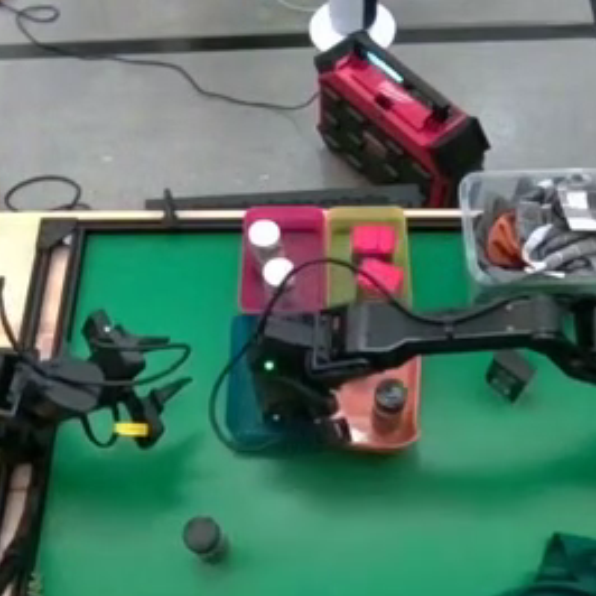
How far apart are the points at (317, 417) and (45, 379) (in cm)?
33.0
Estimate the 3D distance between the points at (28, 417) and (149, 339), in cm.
18.2
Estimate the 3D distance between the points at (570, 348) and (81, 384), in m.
0.508
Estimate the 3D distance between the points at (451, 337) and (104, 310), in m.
0.443
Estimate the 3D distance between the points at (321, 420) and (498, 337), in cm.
27.6
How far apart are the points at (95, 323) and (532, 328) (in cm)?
52.5
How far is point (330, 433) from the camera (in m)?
0.888
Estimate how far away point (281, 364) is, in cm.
78.8
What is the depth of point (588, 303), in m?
0.757
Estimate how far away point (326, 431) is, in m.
0.887
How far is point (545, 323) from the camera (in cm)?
69.9
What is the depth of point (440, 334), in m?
0.729
